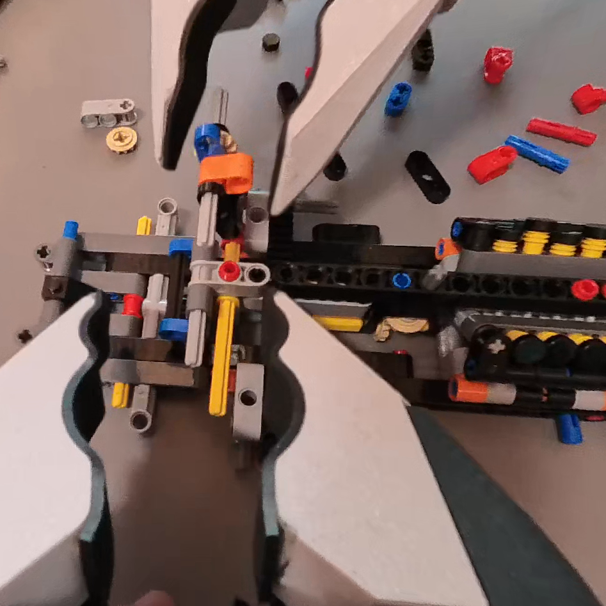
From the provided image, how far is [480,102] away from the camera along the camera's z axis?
0.242 metres

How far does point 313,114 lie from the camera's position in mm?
142

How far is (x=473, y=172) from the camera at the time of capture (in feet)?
0.719

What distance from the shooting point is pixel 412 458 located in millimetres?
86

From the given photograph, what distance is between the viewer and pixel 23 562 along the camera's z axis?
5.7 cm

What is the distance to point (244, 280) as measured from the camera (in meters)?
0.147

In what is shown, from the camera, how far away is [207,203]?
147 millimetres

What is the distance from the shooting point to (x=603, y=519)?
0.167 m
